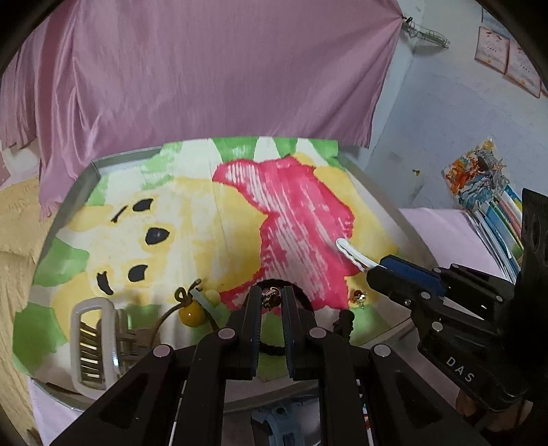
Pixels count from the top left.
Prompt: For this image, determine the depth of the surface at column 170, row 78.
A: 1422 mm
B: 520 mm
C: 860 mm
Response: B

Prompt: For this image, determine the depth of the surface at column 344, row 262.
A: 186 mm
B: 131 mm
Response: A

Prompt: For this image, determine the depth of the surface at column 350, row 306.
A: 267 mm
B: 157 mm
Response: B

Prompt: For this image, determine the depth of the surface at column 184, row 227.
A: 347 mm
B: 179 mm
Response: B

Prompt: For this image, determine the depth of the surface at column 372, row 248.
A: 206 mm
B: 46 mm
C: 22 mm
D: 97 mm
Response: A

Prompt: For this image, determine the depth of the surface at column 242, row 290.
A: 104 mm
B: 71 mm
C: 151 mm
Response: C

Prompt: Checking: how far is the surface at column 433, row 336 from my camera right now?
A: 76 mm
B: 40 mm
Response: A

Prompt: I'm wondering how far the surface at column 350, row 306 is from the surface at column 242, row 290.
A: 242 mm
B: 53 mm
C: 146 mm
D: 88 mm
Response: D

